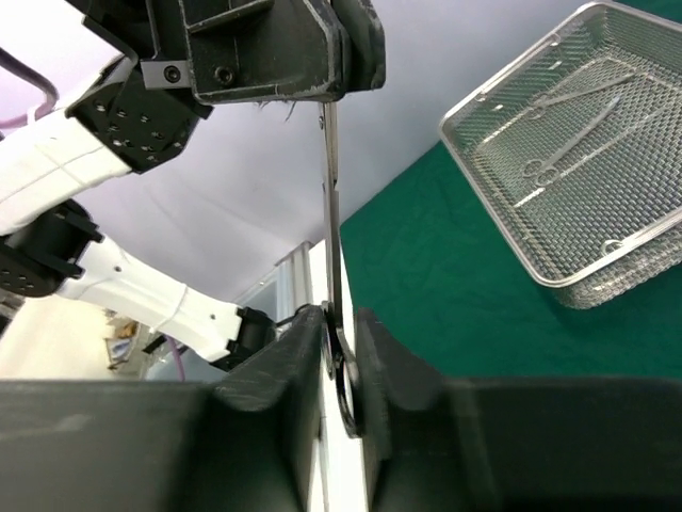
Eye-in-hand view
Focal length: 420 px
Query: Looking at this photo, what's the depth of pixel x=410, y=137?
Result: 721 mm
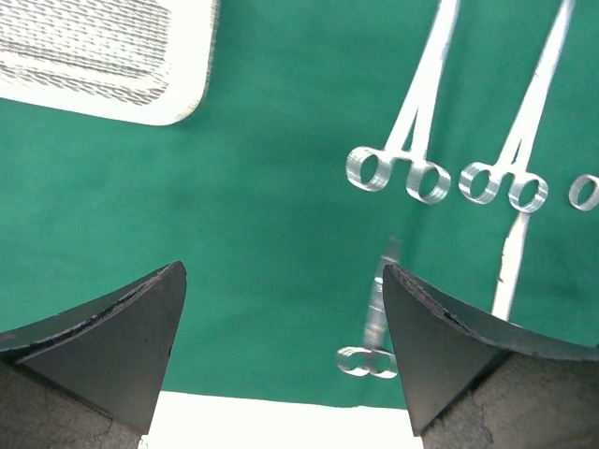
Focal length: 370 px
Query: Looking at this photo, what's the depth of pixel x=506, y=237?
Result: 311 mm
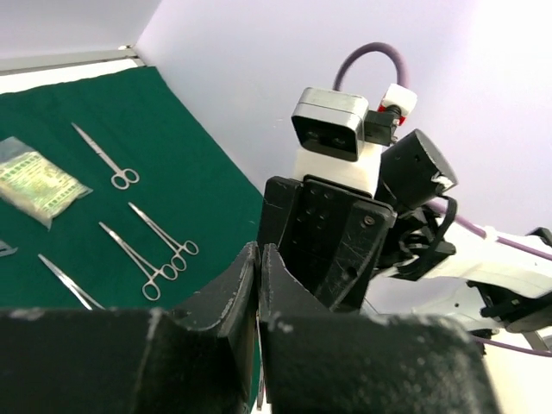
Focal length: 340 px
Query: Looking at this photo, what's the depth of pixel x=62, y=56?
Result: 625 mm
